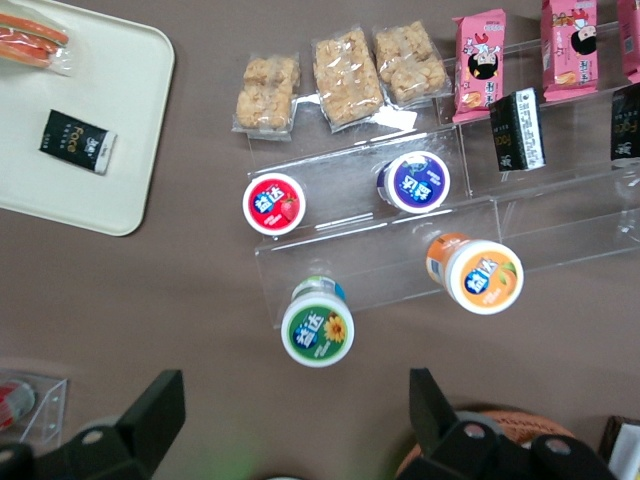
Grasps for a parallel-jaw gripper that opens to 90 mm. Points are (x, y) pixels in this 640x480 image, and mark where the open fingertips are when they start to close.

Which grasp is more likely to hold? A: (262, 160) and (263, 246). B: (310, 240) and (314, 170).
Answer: A

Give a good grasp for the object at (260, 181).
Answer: [[269, 164], [286, 242]]

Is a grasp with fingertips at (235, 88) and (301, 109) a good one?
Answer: Yes

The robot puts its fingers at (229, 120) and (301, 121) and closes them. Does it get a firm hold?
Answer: Yes

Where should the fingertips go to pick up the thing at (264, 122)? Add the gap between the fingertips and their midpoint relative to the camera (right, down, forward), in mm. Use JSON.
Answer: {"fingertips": [[234, 87], [305, 101]], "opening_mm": 86, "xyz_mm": [-66, -177, 465]}

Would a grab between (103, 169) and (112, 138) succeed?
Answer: No

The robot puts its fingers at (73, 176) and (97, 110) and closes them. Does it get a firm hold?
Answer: Yes

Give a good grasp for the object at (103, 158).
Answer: [[74, 170], [92, 115]]

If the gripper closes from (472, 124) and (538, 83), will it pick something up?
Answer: Yes

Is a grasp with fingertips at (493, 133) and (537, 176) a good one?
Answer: No

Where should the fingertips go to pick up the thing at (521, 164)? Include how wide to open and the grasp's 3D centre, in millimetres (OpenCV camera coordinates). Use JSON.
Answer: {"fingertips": [[481, 151], [543, 107]], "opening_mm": 76, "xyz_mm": [189, -112, 386]}

